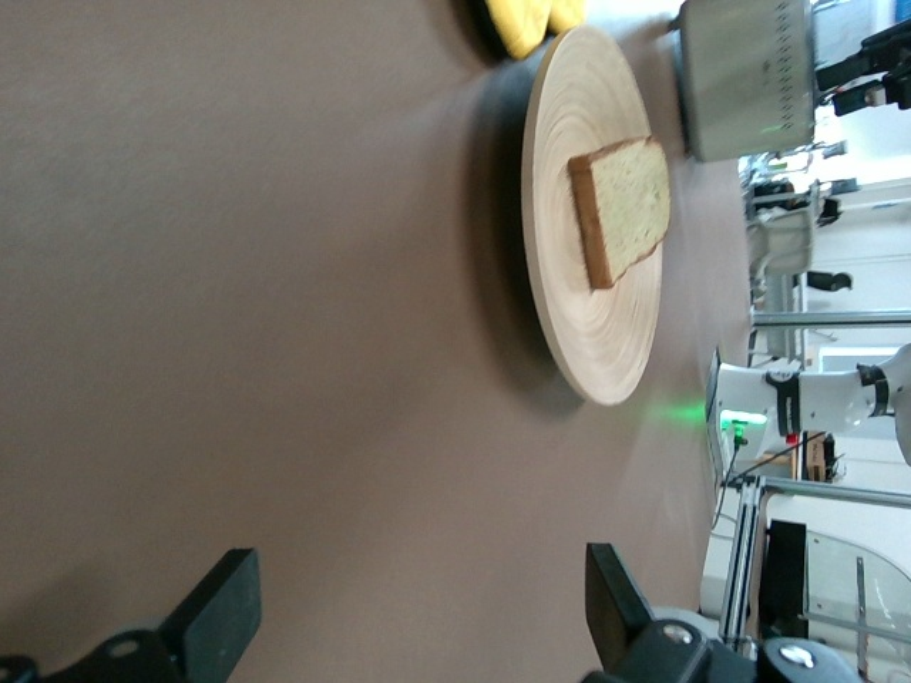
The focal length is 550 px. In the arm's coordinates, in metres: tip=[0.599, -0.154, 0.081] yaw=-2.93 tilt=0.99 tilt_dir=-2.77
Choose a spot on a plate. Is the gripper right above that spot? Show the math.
Plate: at (605, 335)
Where the gripper would land: (245, 517)
Gap right in the picture ≈ 0.358 m
Gap up in the picture ≈ 0.087 m
Picture right, in the arm's axes = (cos(yaw), sin(yaw)) = (cos(-2.93), sin(-2.93)) = (-0.978, -0.210)
Picture up, in the arm's axes = (-sin(yaw), cos(yaw)) = (0.210, -0.978)
Move = gap right × picture right + gap up × picture up = 0.358 × (-0.978, -0.210) + 0.087 × (0.210, -0.978) = (-0.332, -0.160) m
Target = tip + move = (0.599, -0.154) + (-0.332, -0.160) = (0.267, -0.314) m
Distance to move = √((-0.332)² + (-0.160)²) = 0.369 m
Lined up (within 0.02 m)? 0.369 ≥ 0.02, so no
